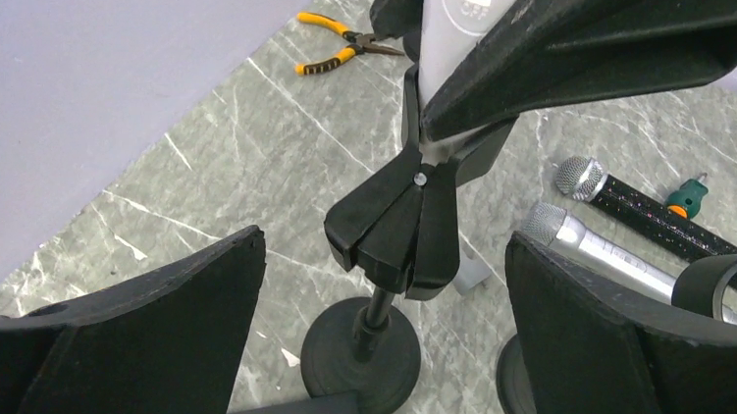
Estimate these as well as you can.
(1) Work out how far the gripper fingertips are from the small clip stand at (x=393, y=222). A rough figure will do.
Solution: 3cm
